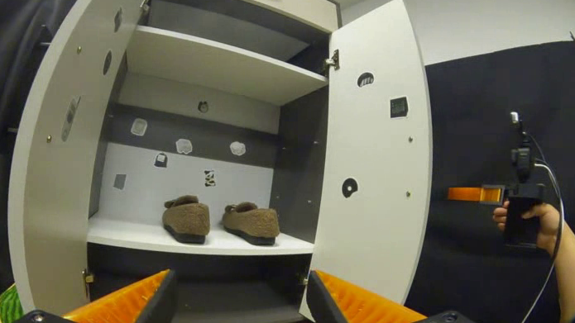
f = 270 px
Question: From this vantage point, how far off is the shoe cabinet located at <220, 64> in millimetres? Leave out the unit.
Answer: 555

Question: From this vantage point, how far off is the shelf located at <146, 237> in millimetres? Leave out the unit.
Answer: 407

Question: From this vantage point, how far off is pixel <207, 73> in millimetres? Leave out the unit.
Answer: 613

Question: From this vantage point, how far off is pixel <361, 149> in millimetres? Leave out the unit.
Answer: 482

